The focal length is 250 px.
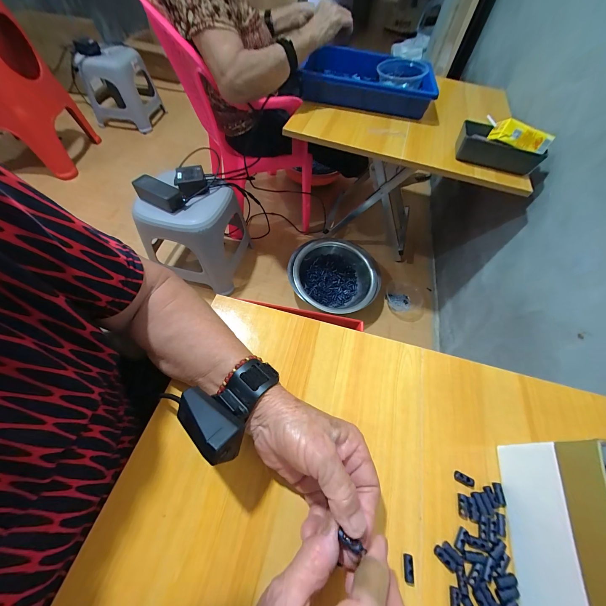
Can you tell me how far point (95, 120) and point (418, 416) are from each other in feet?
7.154

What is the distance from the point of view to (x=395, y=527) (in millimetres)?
248

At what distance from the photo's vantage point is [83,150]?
154.0 cm

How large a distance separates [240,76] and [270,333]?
0.622 m

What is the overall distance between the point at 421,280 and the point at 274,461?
1016 millimetres

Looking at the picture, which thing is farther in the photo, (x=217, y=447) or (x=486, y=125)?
(x=486, y=125)

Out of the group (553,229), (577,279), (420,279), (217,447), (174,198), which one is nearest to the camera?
(217,447)

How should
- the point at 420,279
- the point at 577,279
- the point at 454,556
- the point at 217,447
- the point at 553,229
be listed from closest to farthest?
the point at 217,447, the point at 454,556, the point at 577,279, the point at 553,229, the point at 420,279

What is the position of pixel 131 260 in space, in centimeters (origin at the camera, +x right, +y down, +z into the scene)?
(-17.4, -4.3, 25.9)

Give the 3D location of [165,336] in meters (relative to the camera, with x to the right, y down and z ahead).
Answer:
(-0.146, 0.036, 0.270)

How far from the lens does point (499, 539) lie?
0.805 feet

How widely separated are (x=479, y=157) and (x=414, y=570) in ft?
2.464

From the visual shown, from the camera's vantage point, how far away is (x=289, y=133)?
0.637 meters

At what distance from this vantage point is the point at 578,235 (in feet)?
1.604

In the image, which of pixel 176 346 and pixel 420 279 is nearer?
pixel 176 346

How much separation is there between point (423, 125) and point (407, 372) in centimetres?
74.8

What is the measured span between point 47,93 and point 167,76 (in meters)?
0.760

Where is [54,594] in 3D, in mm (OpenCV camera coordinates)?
(-209, 245, 215)

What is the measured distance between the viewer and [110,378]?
28.1cm

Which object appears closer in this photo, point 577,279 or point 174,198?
point 577,279

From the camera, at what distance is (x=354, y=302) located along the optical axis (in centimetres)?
94.3

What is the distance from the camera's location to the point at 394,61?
71.2 cm

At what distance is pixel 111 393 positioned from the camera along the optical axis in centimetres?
28.3
